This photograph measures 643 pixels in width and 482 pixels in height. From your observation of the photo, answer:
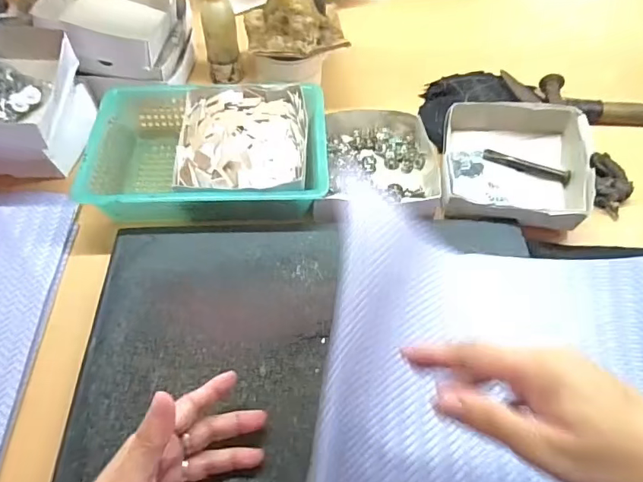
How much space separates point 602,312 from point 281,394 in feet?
0.953

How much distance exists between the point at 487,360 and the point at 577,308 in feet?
0.724

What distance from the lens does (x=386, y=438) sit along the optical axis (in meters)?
0.352

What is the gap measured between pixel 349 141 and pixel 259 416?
1.103 feet

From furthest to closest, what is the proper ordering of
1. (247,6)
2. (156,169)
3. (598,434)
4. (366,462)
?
(247,6) > (156,169) > (366,462) > (598,434)

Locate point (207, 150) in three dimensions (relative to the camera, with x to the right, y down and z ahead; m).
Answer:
(-0.115, -0.090, 0.472)

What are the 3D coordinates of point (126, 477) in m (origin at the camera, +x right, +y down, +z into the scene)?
(-0.110, 0.132, 0.262)

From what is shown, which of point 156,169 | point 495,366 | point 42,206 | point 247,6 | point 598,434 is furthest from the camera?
point 247,6

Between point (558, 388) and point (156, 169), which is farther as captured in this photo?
point (156, 169)

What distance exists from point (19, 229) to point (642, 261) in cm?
59.1

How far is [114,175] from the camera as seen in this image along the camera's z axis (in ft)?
1.675

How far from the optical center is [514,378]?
0.819 feet

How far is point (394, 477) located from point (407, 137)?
371mm

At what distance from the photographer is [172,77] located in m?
0.591

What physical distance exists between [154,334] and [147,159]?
0.236m

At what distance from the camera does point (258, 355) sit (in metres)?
0.398

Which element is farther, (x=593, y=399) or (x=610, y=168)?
(x=610, y=168)

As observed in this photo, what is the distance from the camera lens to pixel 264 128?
1.631 feet

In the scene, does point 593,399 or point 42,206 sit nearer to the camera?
point 593,399

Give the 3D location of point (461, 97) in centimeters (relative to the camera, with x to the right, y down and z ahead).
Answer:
(17.8, -18.2, 61.1)

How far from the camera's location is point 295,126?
1.636 ft

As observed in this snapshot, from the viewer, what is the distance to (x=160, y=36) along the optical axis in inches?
22.92

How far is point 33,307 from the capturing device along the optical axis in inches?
16.74
